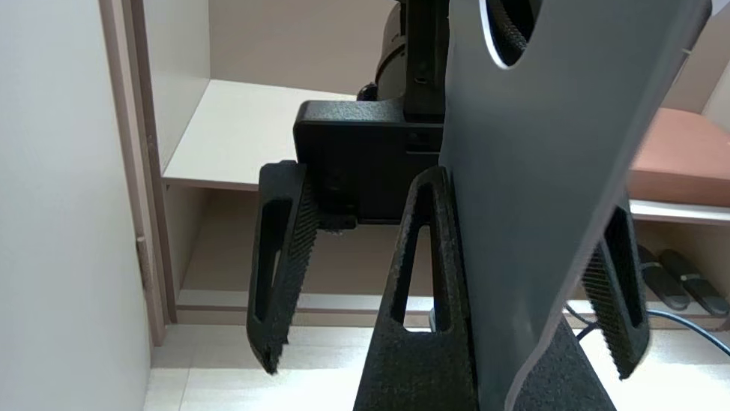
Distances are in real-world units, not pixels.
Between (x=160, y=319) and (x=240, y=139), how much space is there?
16.86 inches

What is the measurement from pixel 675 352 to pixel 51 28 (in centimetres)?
154.9

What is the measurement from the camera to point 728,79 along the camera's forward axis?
4.672 ft

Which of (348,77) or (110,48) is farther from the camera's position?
(348,77)

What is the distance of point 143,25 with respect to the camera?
823 mm

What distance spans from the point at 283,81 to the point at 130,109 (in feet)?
1.853

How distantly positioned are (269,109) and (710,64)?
137.2 centimetres

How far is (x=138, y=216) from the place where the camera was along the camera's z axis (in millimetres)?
930

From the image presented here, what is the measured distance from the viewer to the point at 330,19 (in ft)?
4.059

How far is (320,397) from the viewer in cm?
106.3

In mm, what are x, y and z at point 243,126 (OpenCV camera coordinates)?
(-284, -188, 1187)

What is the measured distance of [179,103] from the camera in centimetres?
106.5

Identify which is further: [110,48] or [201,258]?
[201,258]

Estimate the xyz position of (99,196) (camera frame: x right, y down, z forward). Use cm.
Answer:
(-38.3, -1.2, 74.1)

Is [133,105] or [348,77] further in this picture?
[348,77]

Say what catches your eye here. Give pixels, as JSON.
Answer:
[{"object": "pink cushion", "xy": [707, 160]}, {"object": "sign", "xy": [548, 151]}]

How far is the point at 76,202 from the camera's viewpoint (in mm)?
658

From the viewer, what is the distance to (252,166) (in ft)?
3.468
